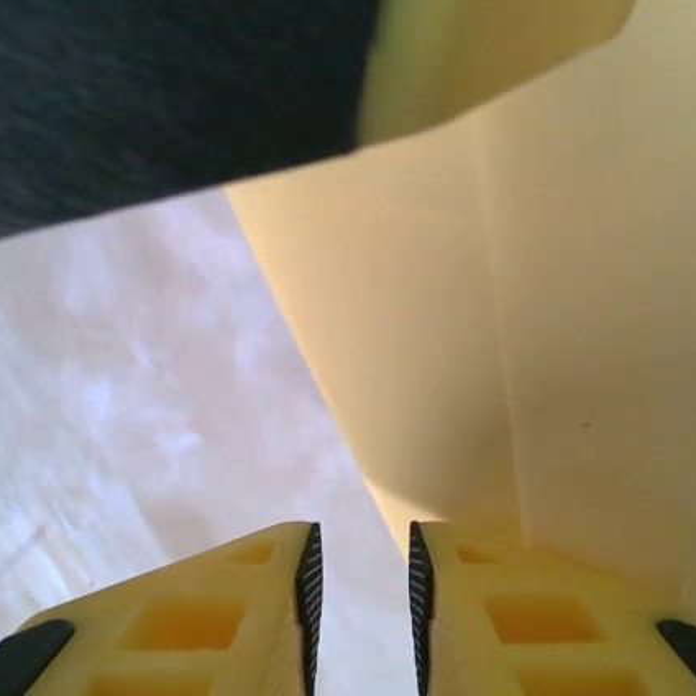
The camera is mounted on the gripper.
Is the gap between the fingertips and the sheet at pixel x=626, y=319 smaller than 0.022 m?
Answer:
No.
